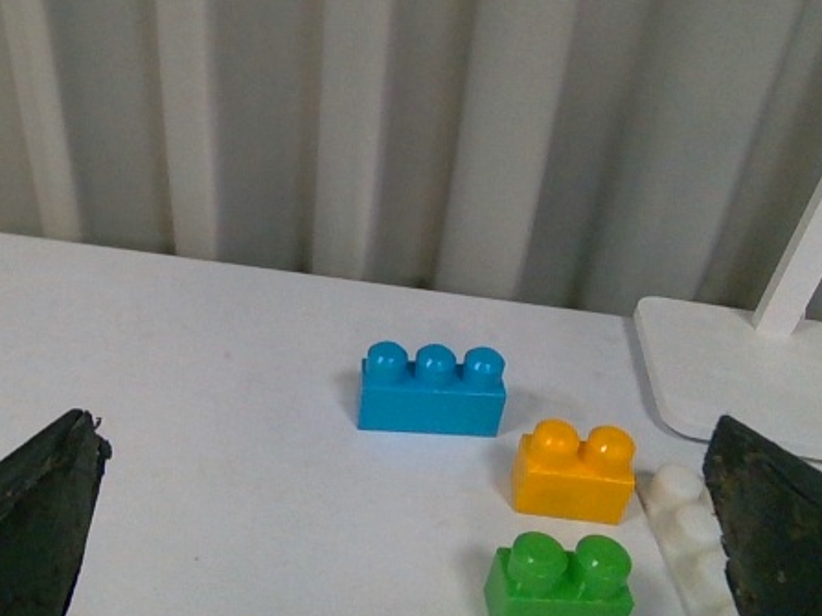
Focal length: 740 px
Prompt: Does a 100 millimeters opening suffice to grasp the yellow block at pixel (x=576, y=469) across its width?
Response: yep

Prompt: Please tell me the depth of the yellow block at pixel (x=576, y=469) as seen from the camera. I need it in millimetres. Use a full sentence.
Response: Seen from the camera, the yellow block at pixel (x=576, y=469) lies at a depth of 434 millimeters.

